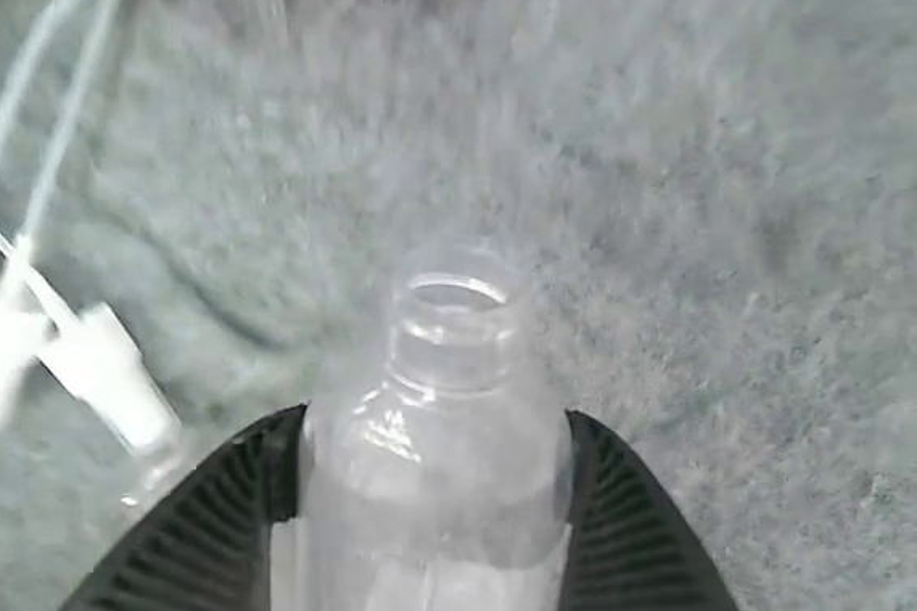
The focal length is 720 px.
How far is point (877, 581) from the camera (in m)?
0.258
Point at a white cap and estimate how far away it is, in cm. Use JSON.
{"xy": [92, 356], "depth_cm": 21.0}
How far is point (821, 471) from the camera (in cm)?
24.7
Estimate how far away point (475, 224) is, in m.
0.220
